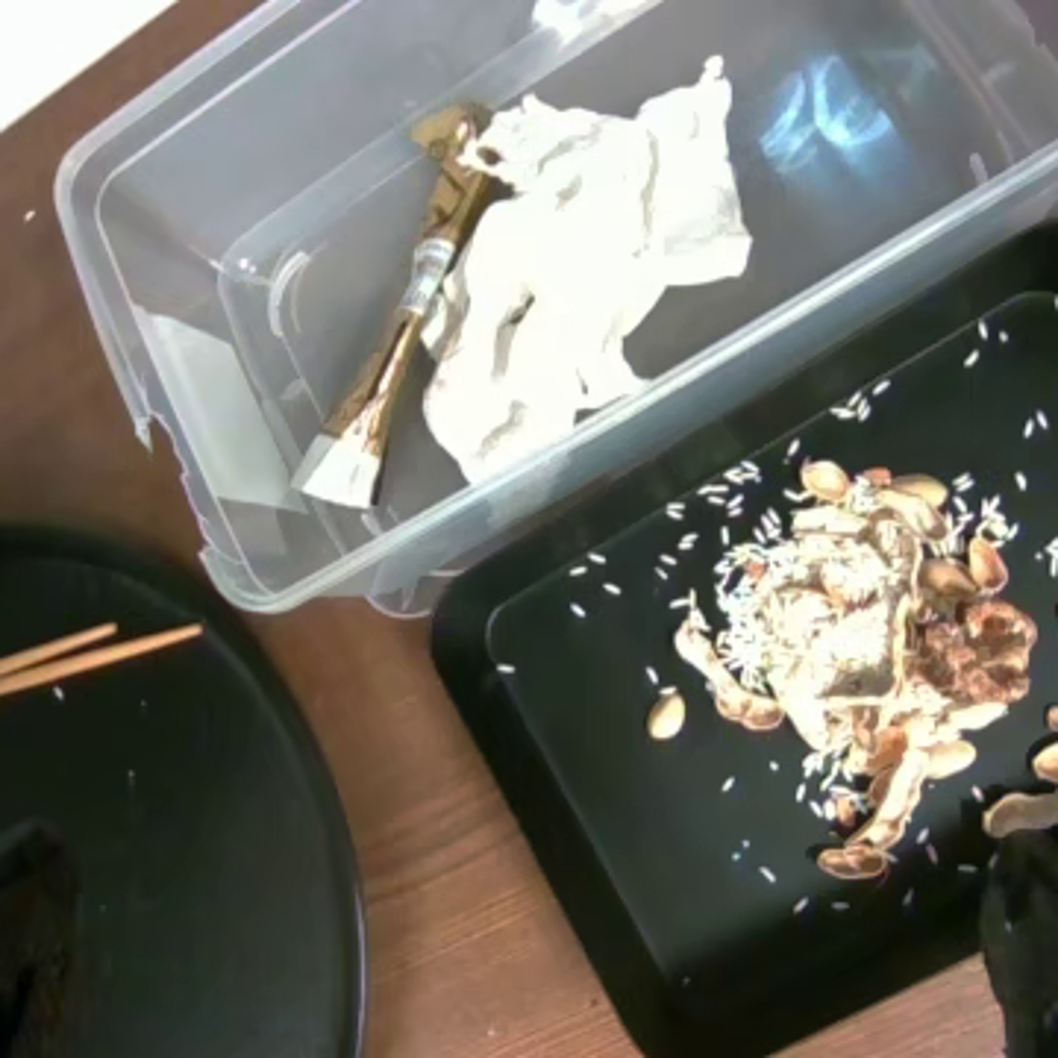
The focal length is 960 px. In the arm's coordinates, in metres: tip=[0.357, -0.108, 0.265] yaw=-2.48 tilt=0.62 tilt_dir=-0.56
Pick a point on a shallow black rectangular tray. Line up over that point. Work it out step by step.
Shallow black rectangular tray: at (747, 950)
Spot straight below the gripper: (705, 728)
Error right in the image ~ 0.013 m
Error up in the image ~ -0.079 m
Image right, in the arm's axes = (cos(yaw), sin(yaw)) = (cos(-2.48), sin(-2.48)) = (-0.789, -0.614)
Image up, in the arm's axes = (-sin(yaw), cos(yaw)) = (0.614, -0.789)
Move = error right * image right + error up * image up = 0.013 * (-0.789, -0.614) + (-0.079) * (0.614, -0.789) = (-0.059, 0.054) m
New position = tip + move = (0.357, -0.108) + (-0.059, 0.054) = (0.298, -0.054) m
Length of the move = sqrt((-0.059)**2 + 0.054**2) = 0.080 m
Already lined up (within 0.02 m)? 0.080 >= 0.02, so no
